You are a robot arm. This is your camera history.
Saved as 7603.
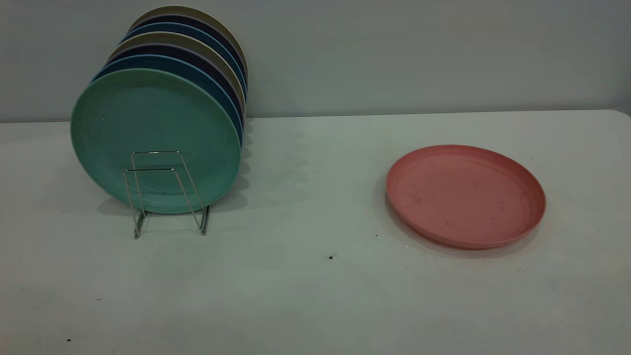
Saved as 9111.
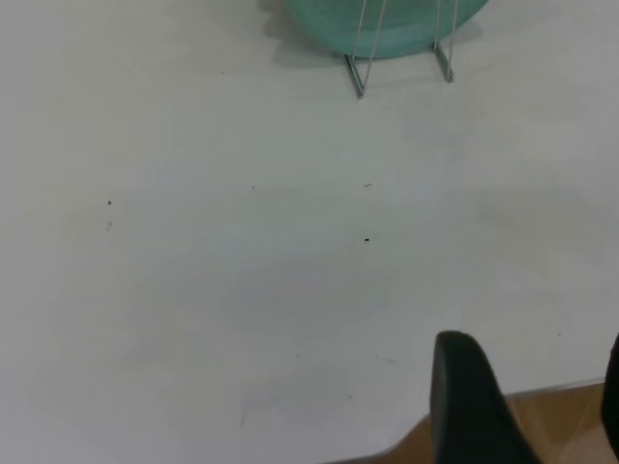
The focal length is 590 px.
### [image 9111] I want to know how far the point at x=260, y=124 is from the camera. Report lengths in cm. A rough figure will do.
approx. 52 cm

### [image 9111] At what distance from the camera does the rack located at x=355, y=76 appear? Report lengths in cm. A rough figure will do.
approx. 54 cm

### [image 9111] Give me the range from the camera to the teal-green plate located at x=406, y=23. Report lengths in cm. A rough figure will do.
approx. 53 cm

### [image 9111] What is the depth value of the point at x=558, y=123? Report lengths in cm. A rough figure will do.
approx. 52 cm

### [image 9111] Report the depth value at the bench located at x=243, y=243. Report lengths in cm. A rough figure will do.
approx. 47 cm

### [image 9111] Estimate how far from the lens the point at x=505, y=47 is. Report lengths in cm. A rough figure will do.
approx. 56 cm

